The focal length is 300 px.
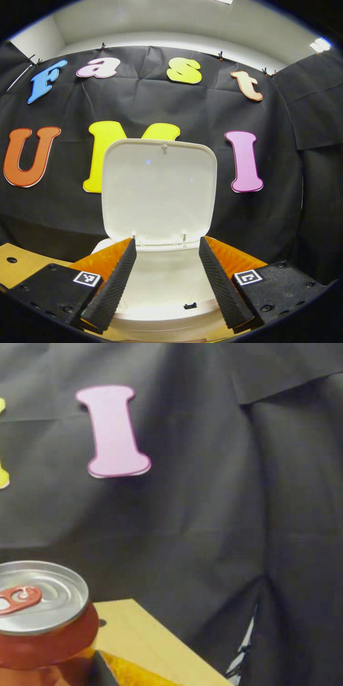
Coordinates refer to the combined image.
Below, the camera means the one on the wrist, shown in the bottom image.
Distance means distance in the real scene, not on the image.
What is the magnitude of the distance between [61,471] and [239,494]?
0.51 m

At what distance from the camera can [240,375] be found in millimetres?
810

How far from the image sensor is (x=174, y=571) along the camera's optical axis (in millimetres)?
808

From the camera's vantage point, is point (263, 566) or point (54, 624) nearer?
point (54, 624)

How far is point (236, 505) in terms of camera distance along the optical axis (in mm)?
845

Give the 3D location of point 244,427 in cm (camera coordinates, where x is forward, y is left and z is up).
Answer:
(85.1, -25.4, 29.0)

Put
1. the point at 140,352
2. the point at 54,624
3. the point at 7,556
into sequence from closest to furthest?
the point at 54,624, the point at 7,556, the point at 140,352

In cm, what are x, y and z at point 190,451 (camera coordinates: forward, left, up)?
(81.5, -6.5, 19.8)

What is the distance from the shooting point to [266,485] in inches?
32.93

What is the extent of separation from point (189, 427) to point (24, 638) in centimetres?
80.9

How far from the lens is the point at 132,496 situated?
75.8 cm

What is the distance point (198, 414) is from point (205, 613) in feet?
2.12

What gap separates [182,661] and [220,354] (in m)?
0.97

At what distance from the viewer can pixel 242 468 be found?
84.7 cm

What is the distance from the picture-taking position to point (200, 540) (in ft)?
2.70

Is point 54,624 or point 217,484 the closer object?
point 54,624

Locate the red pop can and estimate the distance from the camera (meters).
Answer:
(30,657), 0.086 meters

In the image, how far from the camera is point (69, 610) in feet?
0.34
